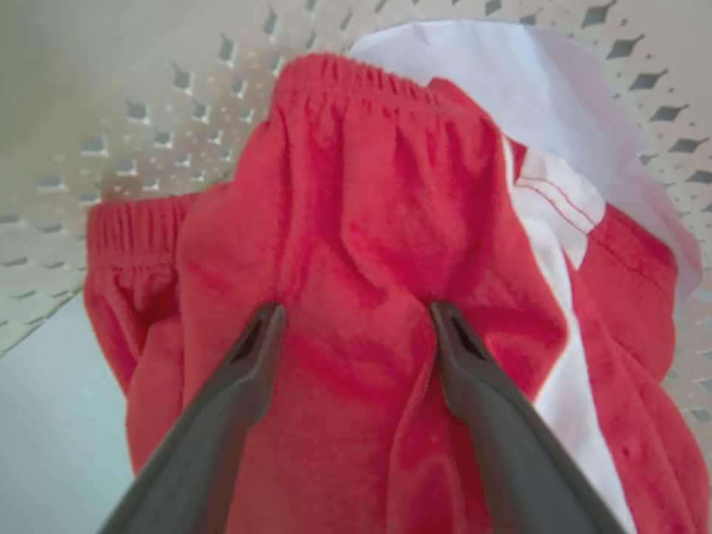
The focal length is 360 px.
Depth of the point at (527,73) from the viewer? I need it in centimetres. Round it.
13cm
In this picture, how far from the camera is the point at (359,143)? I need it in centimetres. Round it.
10cm
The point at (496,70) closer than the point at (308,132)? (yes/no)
no
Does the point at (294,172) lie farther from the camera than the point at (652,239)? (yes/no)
no
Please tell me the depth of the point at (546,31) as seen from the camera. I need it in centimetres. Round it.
12cm
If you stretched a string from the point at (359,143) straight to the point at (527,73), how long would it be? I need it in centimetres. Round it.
7cm
